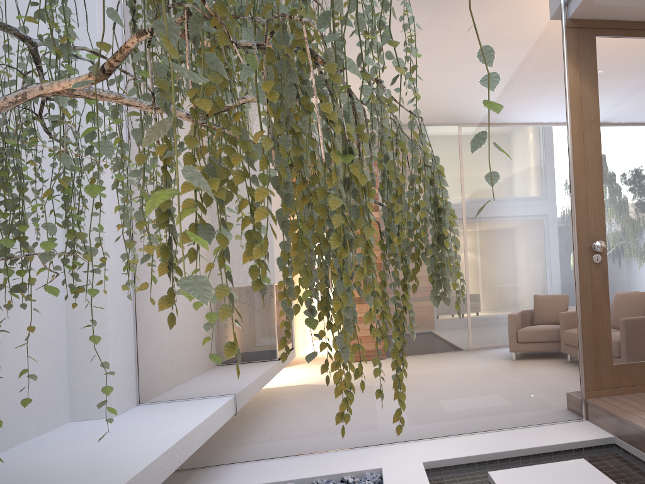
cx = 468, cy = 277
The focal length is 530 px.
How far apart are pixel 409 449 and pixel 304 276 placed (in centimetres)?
247

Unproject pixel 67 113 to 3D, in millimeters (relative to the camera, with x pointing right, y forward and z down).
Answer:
(-894, 1161, -360)

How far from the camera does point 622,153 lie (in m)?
3.50

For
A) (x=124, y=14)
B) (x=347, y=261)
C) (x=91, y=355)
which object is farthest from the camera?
(x=124, y=14)

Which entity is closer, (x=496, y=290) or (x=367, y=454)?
(x=367, y=454)

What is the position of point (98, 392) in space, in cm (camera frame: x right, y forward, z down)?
(-182, 260, 56)

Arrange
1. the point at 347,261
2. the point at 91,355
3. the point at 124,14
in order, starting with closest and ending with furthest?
the point at 347,261
the point at 91,355
the point at 124,14

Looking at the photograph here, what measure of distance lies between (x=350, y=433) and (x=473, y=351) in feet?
2.84

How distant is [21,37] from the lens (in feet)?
4.25

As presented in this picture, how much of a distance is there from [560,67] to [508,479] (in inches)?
99.2

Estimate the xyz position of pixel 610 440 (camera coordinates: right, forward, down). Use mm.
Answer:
(811, 3020, 929)

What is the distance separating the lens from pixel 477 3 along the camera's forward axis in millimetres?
3327

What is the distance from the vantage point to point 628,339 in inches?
137

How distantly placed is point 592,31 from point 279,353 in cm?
280

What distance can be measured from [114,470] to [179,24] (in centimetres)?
156

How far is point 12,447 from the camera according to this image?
2.15 meters

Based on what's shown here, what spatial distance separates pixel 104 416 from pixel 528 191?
258 cm

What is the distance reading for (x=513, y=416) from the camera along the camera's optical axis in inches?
130

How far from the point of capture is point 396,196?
1.11 metres

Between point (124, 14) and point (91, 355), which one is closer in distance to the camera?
point (91, 355)

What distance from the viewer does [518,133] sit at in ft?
11.0

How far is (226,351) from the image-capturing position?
0.68 metres
